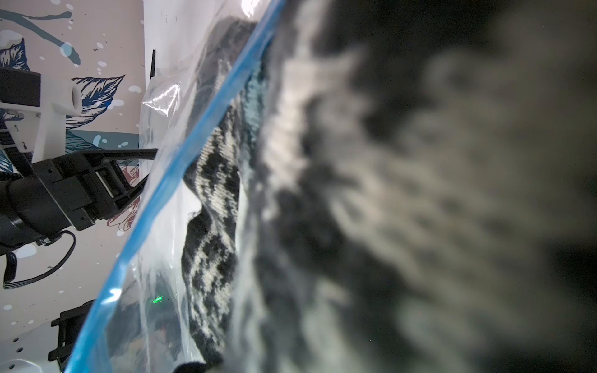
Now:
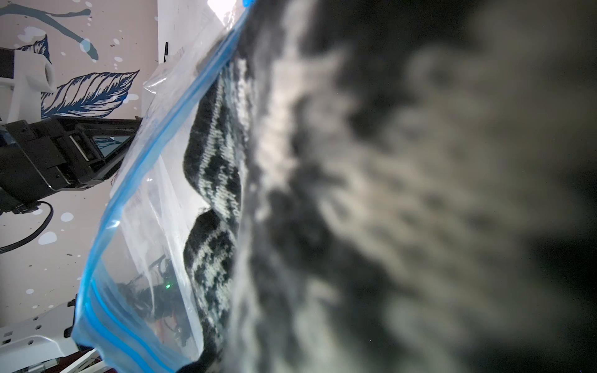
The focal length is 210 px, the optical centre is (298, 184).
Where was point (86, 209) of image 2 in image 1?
hidden
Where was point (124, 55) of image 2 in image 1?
[108, 60]
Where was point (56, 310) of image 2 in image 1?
[39, 331]
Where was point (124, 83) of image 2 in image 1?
[108, 89]
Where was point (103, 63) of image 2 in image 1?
[86, 67]
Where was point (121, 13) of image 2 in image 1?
[104, 16]
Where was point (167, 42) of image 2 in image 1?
[154, 50]
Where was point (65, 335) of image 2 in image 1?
[50, 358]
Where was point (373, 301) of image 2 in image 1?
moved
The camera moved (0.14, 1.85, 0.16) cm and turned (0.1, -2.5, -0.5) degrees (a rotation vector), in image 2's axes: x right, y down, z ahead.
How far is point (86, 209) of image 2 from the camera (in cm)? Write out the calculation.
Same point in image 1: hidden, so can't triangulate
Depth by eye ≈ 57.0 cm
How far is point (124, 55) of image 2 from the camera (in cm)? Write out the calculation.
Same point in image 1: (108, 60)
Lens distortion: small, but non-square pixels can throw off triangulation
Depth by eye ≈ 55.2 cm
